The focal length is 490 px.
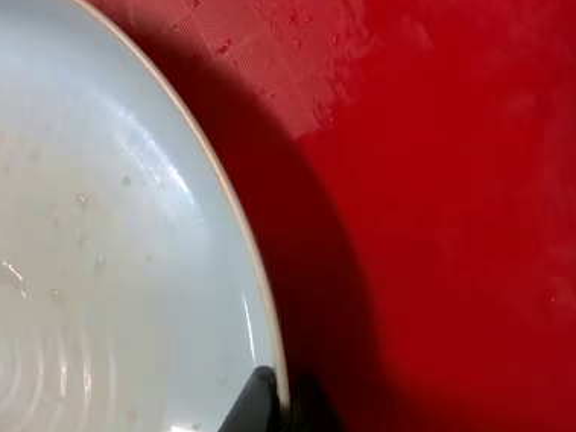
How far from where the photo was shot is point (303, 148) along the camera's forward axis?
0.098 meters

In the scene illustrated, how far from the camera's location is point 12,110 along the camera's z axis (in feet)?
0.379

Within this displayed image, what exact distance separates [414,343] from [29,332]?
9.1 centimetres

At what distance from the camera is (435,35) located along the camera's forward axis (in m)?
0.089

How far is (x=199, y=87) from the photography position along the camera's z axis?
0.104 metres

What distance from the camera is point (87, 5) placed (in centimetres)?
10.1

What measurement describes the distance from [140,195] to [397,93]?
5.7 cm

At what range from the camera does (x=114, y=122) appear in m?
0.107

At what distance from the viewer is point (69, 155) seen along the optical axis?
0.366ft

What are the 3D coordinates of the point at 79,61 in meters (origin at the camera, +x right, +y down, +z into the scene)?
(-0.046, -0.034, 0.107)

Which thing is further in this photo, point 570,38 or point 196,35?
point 196,35

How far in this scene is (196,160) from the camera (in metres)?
0.100

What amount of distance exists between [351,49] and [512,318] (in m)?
0.058

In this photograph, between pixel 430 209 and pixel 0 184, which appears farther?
pixel 0 184

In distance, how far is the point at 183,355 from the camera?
0.349 feet

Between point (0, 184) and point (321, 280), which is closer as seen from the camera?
point (321, 280)

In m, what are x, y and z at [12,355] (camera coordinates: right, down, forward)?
(-0.069, 0.035, 0.122)

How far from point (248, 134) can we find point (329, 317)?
4.0 centimetres

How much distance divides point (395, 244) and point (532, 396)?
0.036 metres

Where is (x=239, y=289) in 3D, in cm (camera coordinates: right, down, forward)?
(-1.0, 1.5, 10.0)
